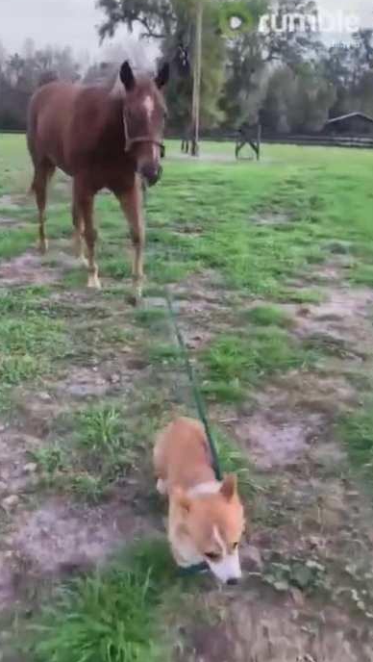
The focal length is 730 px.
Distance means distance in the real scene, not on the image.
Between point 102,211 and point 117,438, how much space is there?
4.55 meters

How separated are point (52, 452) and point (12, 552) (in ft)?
1.66

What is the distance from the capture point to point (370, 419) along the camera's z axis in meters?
2.73

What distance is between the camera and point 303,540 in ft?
6.77

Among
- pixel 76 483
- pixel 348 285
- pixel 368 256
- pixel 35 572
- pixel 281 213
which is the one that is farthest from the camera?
pixel 281 213

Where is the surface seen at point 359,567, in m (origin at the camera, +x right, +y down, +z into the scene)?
(0.46, 0.63, 1.96)

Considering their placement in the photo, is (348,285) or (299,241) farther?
(299,241)

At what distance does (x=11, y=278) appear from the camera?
4.51m

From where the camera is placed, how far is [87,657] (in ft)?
5.13

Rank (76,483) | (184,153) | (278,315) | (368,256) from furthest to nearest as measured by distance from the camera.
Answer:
(184,153)
(368,256)
(278,315)
(76,483)

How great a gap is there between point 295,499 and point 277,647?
631 mm

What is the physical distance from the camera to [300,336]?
3.64 metres

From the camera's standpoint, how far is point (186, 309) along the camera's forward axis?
3.99 metres

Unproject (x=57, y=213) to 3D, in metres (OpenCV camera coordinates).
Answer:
(-1.17, -1.07, 6.62)

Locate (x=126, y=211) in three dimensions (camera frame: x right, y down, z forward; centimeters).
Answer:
(-35, -70, 424)

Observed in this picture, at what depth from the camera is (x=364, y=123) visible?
16.5m

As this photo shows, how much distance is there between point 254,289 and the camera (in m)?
4.38

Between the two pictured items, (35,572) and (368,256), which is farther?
(368,256)

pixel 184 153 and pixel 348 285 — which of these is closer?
pixel 348 285

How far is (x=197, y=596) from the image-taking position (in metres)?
1.80

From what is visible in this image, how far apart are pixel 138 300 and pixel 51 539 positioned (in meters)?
2.12

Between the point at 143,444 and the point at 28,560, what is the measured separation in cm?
68

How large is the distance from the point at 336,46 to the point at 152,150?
466 inches
